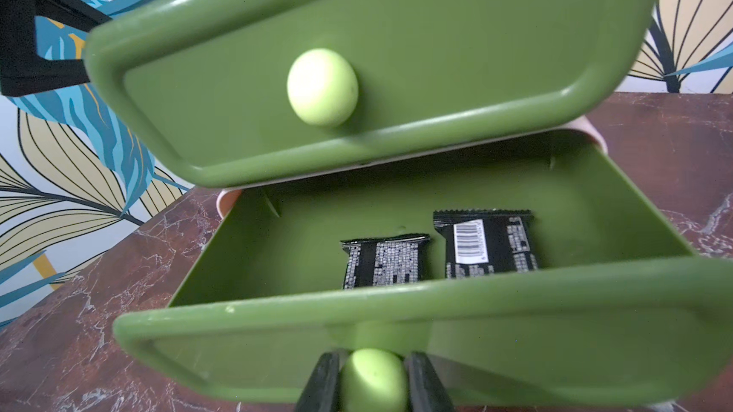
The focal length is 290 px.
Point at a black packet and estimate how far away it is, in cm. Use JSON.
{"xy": [487, 235], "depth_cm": 14.6}
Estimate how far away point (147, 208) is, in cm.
53.8
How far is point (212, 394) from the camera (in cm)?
12.7
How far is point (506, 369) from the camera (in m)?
0.091
